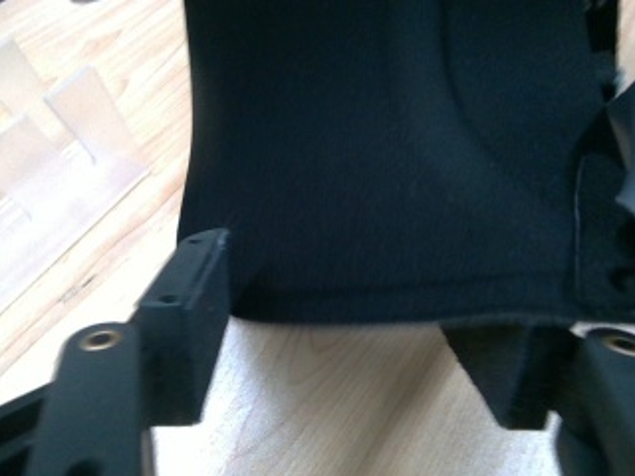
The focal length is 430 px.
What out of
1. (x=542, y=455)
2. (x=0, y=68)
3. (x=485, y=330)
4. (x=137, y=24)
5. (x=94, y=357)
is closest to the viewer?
(x=94, y=357)

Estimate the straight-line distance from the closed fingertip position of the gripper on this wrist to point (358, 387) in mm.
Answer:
66

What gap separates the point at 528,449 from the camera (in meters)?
0.14

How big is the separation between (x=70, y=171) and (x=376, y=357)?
0.16 m

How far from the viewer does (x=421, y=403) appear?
15.1cm

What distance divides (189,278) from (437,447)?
4.31 inches

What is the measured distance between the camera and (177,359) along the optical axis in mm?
71

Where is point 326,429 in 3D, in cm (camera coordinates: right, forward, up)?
(0.3, 14.9, -6.7)

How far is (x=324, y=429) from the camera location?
14.9cm

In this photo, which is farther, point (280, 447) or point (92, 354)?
point (280, 447)

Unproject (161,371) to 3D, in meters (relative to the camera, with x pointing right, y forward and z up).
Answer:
(-0.027, 0.071, -0.023)

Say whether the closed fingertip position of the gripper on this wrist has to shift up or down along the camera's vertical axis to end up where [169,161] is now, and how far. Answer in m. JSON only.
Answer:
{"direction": "up", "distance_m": 0.049}

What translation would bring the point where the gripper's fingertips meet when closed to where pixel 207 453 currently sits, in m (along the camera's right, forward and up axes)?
(-0.042, 0.035, -0.069)

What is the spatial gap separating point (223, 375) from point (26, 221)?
4.36 inches

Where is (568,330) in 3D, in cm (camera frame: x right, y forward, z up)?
(4.1, 7.2, -1.5)

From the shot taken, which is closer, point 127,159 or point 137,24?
point 127,159

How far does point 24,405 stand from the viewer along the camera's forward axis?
0.200 feet

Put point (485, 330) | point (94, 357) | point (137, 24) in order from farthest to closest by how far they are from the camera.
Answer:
point (137, 24) → point (485, 330) → point (94, 357)

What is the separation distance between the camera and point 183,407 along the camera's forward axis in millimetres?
73

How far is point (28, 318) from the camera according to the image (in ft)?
0.61

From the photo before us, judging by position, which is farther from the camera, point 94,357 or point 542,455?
point 542,455

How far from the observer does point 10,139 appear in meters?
0.16

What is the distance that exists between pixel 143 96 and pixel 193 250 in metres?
0.23

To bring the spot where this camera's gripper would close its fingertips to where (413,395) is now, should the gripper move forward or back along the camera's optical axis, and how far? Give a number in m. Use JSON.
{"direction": "forward", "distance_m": 0.041}

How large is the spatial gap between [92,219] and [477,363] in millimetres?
193

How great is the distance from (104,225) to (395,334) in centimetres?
15.4

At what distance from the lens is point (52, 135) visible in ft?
0.57
